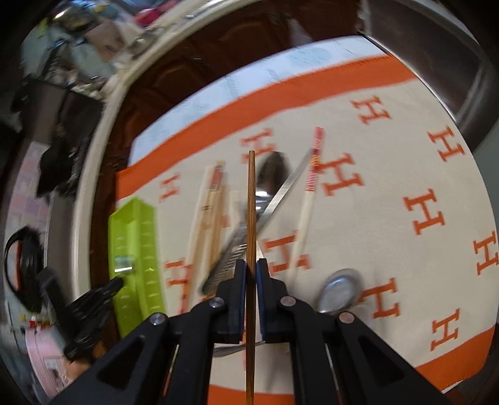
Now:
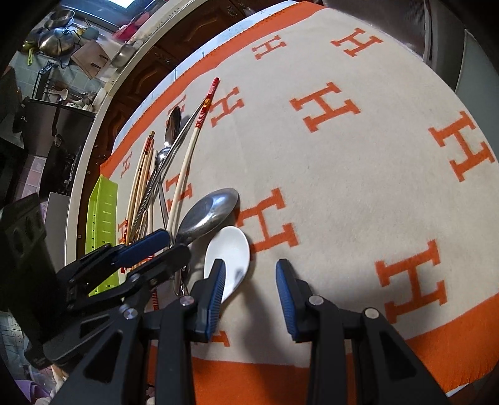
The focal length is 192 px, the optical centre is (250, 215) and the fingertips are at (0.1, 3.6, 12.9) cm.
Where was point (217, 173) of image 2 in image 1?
[340, 251]
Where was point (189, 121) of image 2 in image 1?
[293, 175]
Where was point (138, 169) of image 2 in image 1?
[204, 206]
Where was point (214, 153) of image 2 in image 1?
[335, 229]
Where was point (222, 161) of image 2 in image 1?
[346, 241]
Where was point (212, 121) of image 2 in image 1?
[325, 187]
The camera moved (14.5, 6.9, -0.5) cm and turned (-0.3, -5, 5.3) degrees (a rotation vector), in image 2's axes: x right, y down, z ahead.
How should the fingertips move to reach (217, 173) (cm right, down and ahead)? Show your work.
Match in image 1: (340, 251)
Lens distortion: too large to triangulate
Depth ~ 17.8 cm
Right of the camera ~ -3.2 cm
Down from the camera ~ -4.0 cm
Offset = (right, down, depth) - fingertips = (-3.2, -4.0, 17.8) - (0.1, 3.6, 12.9) = (-3.3, -7.6, 4.9) cm
Would closing now pinch that exact spot? no
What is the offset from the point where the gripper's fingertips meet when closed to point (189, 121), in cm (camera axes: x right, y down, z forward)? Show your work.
Match in image 1: (293, 175)
Lens distortion: too large to triangulate
Depth ~ 22.0 cm
Right of the camera ~ -8.0 cm
Down from the camera ~ -12.3 cm
Offset = (right, down, depth) - fingertips = (-8.0, -12.3, 22.0) - (0.1, 3.6, 12.9) = (-8.1, -15.9, 9.1) cm
Would closing now pinch that exact spot? no
